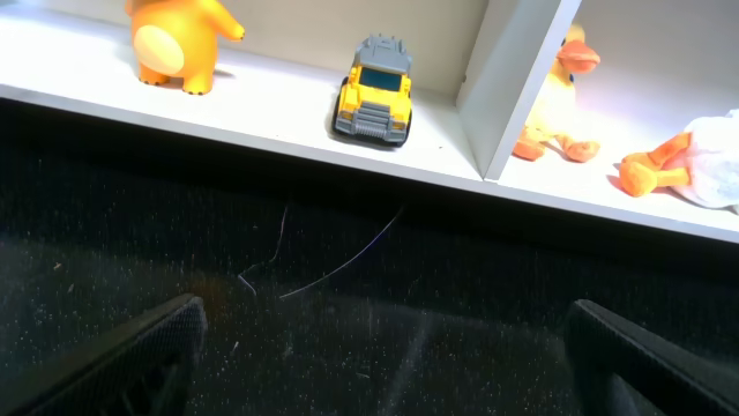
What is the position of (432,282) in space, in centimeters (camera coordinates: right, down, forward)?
(6.4, 6.6, 33.5)

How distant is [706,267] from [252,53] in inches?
23.11

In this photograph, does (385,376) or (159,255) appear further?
(159,255)

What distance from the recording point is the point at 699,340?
0.341 meters

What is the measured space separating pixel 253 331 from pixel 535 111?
30.7 cm

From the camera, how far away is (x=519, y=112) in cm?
27.6

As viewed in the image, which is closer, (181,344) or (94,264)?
(181,344)

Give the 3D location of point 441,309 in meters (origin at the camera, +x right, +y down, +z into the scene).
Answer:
(0.067, 0.084, 0.313)

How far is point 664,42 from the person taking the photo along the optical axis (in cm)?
37.0

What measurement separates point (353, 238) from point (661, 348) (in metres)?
0.302

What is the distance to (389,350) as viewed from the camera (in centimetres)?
27.0

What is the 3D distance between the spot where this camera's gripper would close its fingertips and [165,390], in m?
0.047

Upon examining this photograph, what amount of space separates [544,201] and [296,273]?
0.696 feet

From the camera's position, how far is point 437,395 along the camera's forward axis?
24.9cm

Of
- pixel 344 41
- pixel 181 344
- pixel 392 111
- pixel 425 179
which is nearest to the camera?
pixel 181 344

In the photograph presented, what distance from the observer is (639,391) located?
0.225ft

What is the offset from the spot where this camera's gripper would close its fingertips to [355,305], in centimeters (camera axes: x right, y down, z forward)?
(-0.5, 4.1, 20.1)

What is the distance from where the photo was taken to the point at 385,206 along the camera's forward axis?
16.43 inches

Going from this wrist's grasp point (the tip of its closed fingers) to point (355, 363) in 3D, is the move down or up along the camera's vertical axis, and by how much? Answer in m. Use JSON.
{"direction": "down", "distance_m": 0.071}

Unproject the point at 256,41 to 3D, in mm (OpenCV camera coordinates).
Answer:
(-121, -195, 432)

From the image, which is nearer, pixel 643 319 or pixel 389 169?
pixel 389 169

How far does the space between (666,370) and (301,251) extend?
29.2 centimetres

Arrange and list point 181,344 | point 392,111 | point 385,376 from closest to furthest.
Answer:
point 181,344 < point 385,376 < point 392,111

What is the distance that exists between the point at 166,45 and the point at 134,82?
0.057m

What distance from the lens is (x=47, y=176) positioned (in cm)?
35.1

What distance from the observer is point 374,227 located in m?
0.384

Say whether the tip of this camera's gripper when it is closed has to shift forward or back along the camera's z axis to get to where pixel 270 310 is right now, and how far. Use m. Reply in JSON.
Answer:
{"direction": "forward", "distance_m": 0.183}
